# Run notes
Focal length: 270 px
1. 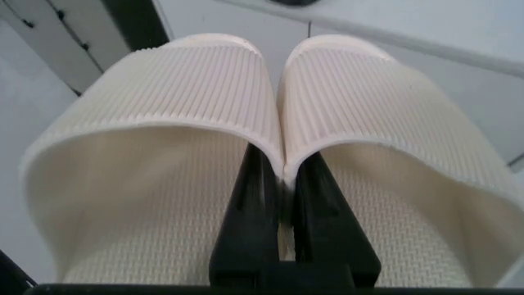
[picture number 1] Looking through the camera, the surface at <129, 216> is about one hundred forty millimetres away.
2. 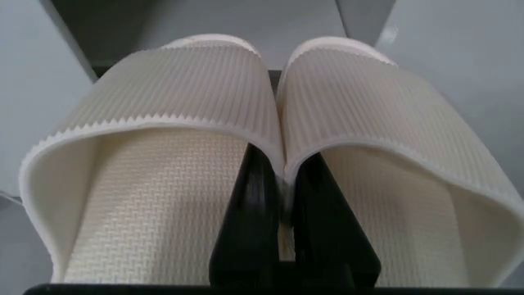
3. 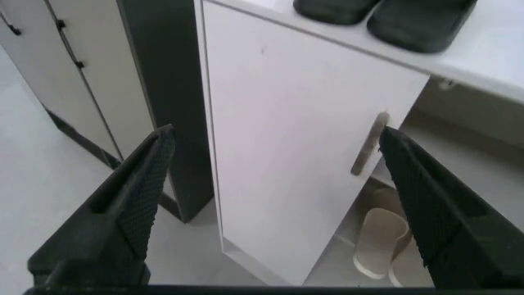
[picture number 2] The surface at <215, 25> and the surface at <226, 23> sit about eighteen millimetres from each other.
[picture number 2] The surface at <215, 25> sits four hundred thirty millimetres from the camera.
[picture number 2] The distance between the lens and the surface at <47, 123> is two hundred seventy-two millimetres.
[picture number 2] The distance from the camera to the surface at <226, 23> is four hundred thirty-three millimetres.
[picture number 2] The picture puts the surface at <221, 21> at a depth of four hundred thirty-four millimetres.
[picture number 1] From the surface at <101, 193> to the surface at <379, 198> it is one hundred fifty-one millimetres.
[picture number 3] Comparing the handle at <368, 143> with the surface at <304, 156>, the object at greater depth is the surface at <304, 156>.
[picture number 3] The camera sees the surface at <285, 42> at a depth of two hundred ninety-four millimetres.
